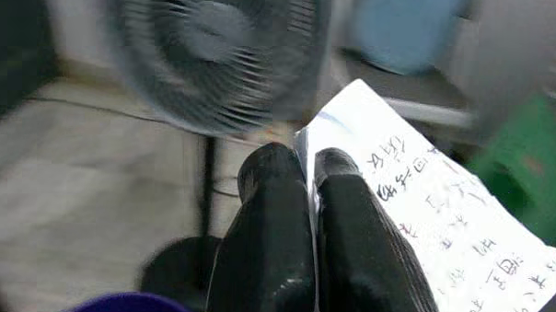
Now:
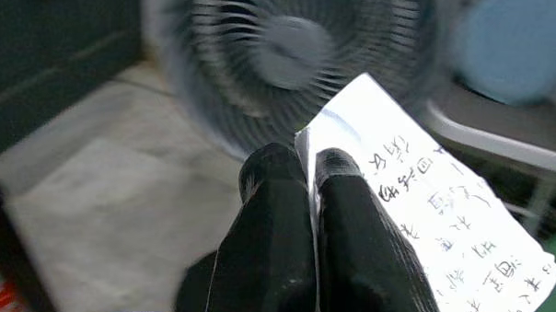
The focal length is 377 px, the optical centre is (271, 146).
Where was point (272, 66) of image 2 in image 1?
[203, 47]
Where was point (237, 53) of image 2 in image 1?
[172, 40]
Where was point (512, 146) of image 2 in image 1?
[409, 108]
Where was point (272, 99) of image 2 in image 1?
[207, 75]
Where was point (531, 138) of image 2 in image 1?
[423, 100]
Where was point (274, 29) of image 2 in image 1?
[201, 16]
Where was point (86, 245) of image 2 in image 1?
[33, 263]
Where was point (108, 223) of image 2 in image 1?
[52, 238]
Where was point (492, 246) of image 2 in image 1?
moved
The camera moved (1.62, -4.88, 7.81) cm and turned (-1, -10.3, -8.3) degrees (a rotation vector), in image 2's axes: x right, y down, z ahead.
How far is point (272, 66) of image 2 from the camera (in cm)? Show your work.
In image 1: (203, 47)
Lens distortion: small
With the camera's turn undone = (203, 47) rotated by (1, 10.3, 8.3) degrees = (286, 37)
Parallax in y = 37 - 66 = -29 px
Pixels from centre = 37 - 146 = -109 px
Depth = (focal length * move down - pixels from centre * move ahead) / parallax = (377 * (-4.88) - (-109) * 7.81) / (-29) = (-1839.76 - (-851.29)) / (-29) = -988.47 / (-29) = 34.1 cm
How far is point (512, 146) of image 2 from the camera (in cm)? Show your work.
In image 1: (409, 108)
Lens distortion: small
With the camera's turn undone = (409, 108) rotated by (1, 10.3, 8.3) degrees = (497, 125)
Parallax in y = 125 - 146 = -21 px
Pixels from centre = 125 - 146 = -21 px
Depth = (focal length * move down - pixels from centre * move ahead) / parallax = (377 * (-4.88) - (-21) * 7.81) / (-21) = (-1839.76 - (-164.01)) / (-21) = -1675.75 / (-21) = 79.8 cm
